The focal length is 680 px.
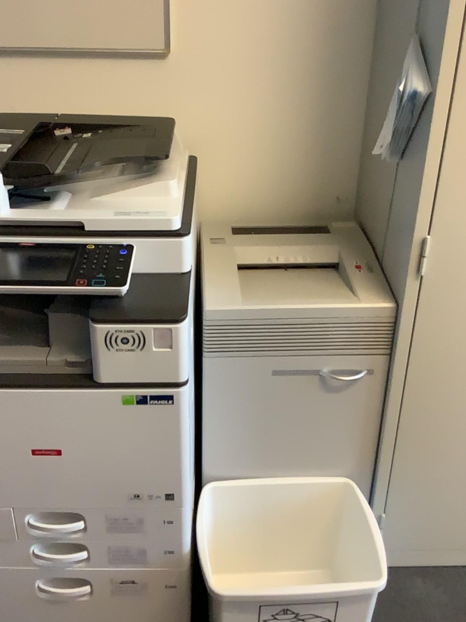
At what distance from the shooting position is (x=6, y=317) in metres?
1.42

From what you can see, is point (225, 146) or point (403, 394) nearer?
point (403, 394)

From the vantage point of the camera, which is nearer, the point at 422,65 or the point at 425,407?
the point at 422,65

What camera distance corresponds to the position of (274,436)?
1.72m

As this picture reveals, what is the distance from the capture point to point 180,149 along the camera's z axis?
180cm

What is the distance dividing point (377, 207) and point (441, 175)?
374 mm

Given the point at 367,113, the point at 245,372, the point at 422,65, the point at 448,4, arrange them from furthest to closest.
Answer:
the point at 367,113 > the point at 245,372 > the point at 422,65 > the point at 448,4

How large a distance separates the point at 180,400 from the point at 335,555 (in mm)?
788

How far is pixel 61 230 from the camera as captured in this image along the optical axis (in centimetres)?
138

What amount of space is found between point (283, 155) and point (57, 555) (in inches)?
45.2

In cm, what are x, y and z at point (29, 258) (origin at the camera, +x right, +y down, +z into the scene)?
(-40, -10, 132)

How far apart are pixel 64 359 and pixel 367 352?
2.28ft

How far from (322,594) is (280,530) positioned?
0.97 ft

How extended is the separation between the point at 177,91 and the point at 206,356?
0.70m

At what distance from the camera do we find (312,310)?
1.54 metres

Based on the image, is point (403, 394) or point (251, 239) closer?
point (403, 394)

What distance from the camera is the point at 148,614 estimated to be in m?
1.69

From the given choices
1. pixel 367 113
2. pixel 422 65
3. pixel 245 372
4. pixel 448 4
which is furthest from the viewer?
pixel 367 113

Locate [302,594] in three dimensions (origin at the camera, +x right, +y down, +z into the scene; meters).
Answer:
(0.16, 0.63, 1.57)

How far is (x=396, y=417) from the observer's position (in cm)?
169

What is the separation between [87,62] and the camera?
1.68m

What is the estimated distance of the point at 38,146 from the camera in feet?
4.86

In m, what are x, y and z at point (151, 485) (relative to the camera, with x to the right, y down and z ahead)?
(-0.17, 0.37, 1.49)
